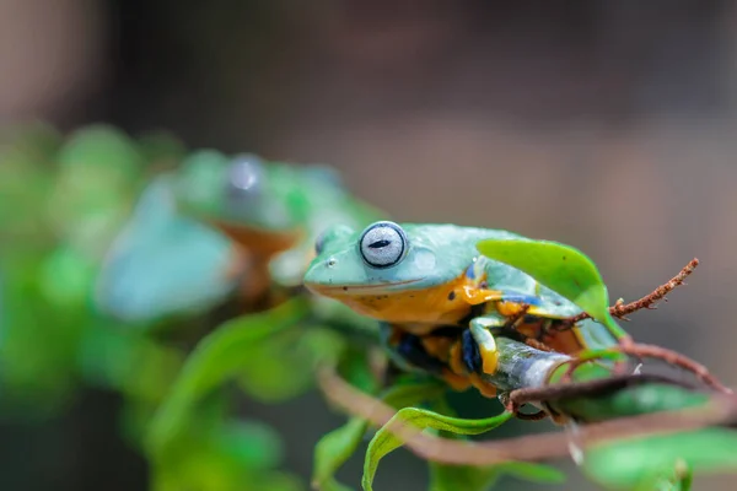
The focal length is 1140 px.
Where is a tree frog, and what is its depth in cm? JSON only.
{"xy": [441, 297], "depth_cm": 19.0}
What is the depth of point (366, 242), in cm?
18.7
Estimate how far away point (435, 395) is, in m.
0.213
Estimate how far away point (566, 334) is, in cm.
19.4
